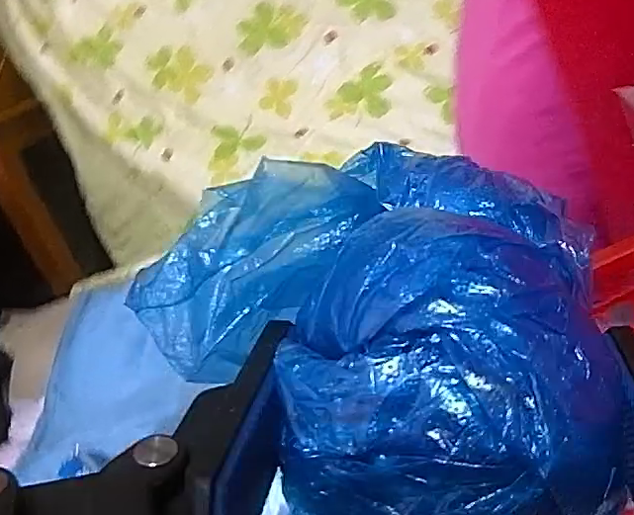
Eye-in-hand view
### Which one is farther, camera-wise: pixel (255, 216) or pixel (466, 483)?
Comparing pixel (466, 483) and pixel (255, 216), the more distant object is pixel (255, 216).

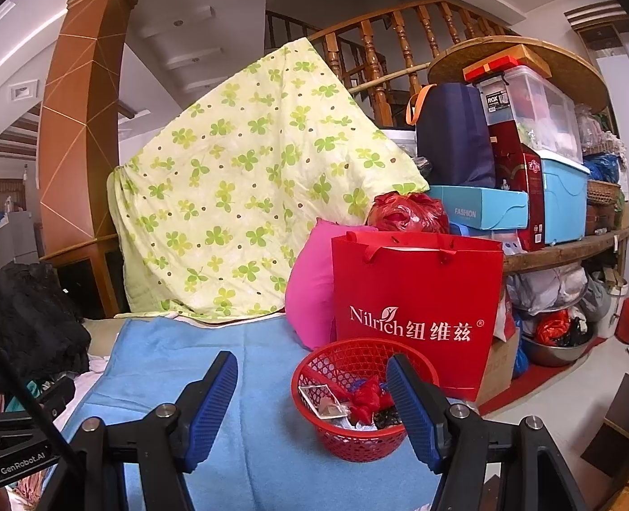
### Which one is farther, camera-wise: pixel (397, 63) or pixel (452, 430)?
Comparing pixel (452, 430) and pixel (397, 63), the more distant object is pixel (397, 63).

